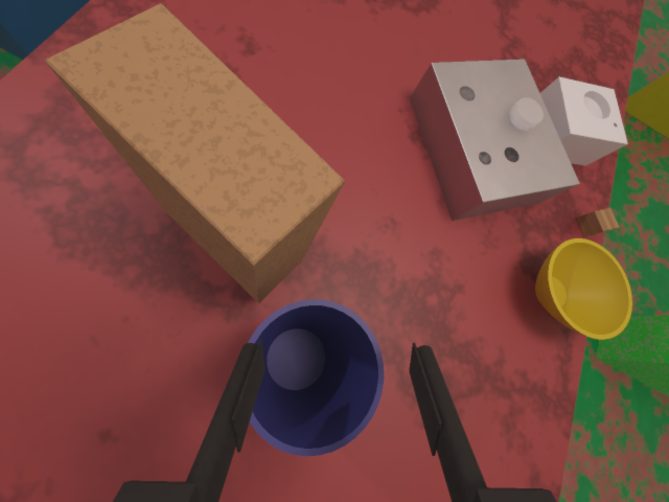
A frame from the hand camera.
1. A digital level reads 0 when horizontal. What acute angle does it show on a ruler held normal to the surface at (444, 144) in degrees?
0 deg
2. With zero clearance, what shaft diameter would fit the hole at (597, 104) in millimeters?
33 mm
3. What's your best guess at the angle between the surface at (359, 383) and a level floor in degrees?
83 deg
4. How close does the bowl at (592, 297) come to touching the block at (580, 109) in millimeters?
105 mm
